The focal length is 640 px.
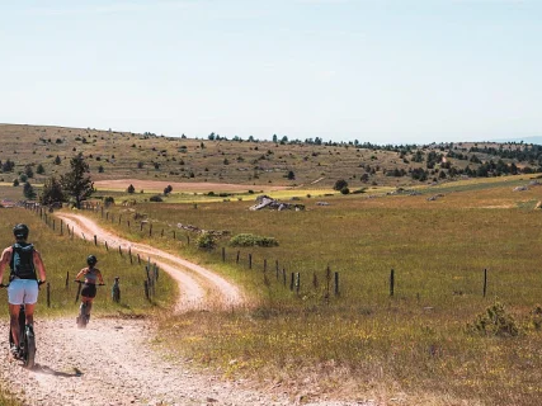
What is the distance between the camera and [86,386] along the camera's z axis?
12.7 m

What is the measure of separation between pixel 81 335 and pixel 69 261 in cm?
2649

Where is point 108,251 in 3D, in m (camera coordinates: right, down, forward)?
(-12.74, 3.84, 49.22)

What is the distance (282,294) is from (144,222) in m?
40.9

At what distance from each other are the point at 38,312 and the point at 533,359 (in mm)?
17040

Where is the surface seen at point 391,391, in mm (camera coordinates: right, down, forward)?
(2280, 3576, 12179)

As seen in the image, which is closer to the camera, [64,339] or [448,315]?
[64,339]

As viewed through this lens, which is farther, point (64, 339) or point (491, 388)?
point (64, 339)

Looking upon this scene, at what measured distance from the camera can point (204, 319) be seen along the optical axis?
885 inches

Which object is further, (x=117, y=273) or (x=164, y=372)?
(x=117, y=273)

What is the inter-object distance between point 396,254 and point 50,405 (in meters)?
42.6

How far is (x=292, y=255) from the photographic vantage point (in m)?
49.8

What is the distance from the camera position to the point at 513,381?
1283 centimetres

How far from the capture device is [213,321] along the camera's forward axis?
71.5ft

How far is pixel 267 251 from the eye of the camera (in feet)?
170

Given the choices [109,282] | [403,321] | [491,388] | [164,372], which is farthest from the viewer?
[109,282]

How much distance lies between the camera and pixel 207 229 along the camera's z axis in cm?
6936

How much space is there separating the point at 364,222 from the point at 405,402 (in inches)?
2648

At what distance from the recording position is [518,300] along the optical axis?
31.3 m

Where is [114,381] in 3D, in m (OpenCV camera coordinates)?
(-3.30, 3.78, 13.29)

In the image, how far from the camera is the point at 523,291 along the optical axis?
112 ft

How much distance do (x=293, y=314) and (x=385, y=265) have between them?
2162 cm

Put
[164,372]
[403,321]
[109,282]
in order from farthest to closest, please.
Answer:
[109,282], [403,321], [164,372]
